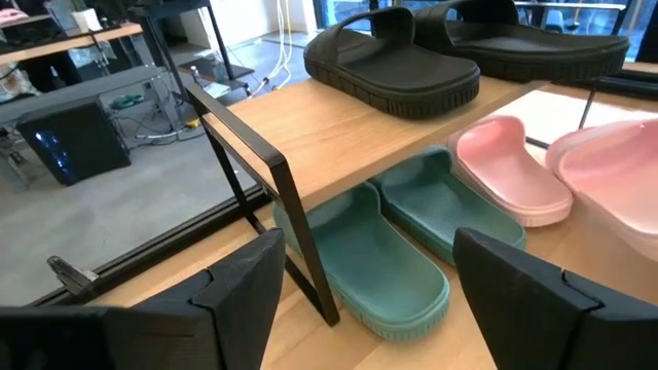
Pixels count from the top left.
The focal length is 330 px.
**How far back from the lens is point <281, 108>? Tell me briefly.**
It's 34.2cm away.

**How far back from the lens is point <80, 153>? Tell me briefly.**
It's 251.8cm away.

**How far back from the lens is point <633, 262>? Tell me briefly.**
It's 30.3cm away.

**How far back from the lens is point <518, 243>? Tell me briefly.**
It's 30.8cm away.

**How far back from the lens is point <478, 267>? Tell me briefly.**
It's 9.1cm away.

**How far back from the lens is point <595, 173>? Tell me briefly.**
It's 38.4cm away.

